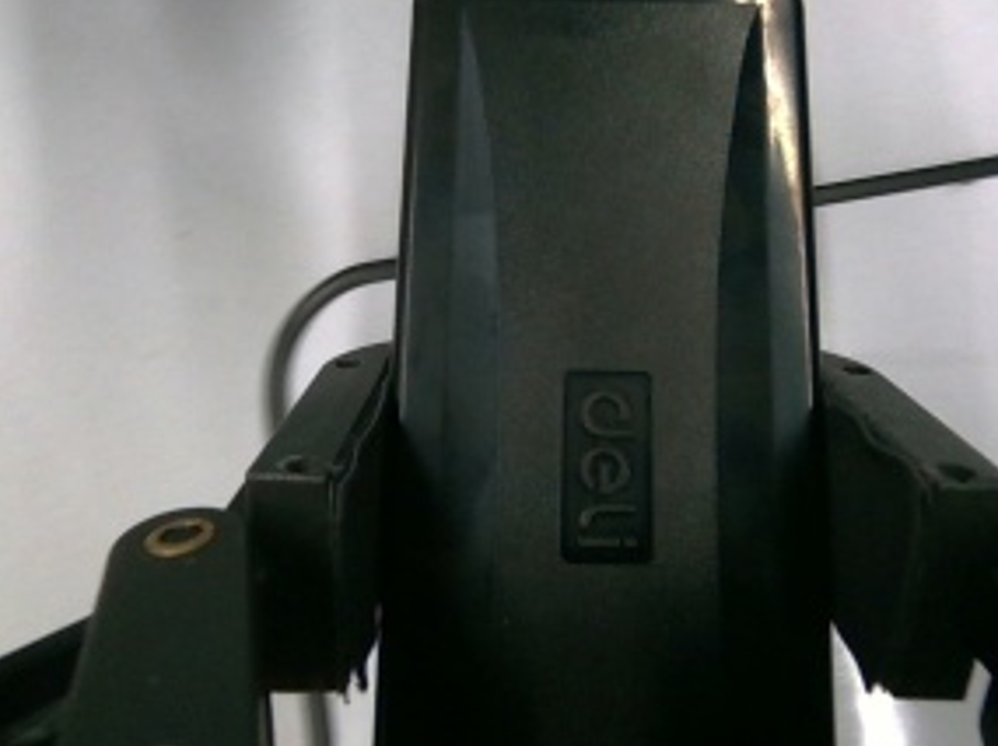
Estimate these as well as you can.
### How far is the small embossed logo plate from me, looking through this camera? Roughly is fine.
The distance from the camera to the small embossed logo plate is 8 centimetres.

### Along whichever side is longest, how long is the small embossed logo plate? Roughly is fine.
The true length of the small embossed logo plate, not its pixel size, is 2 centimetres.

